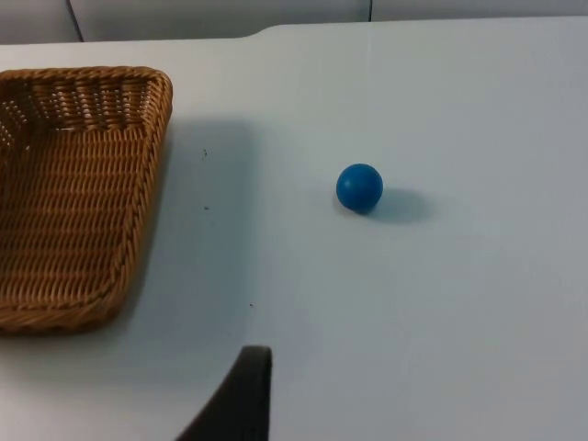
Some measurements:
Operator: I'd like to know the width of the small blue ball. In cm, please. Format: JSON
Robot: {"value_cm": 4.0}
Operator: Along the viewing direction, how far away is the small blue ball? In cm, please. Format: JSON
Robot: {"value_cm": 48.5}
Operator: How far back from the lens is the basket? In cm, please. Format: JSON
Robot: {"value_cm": 44.3}
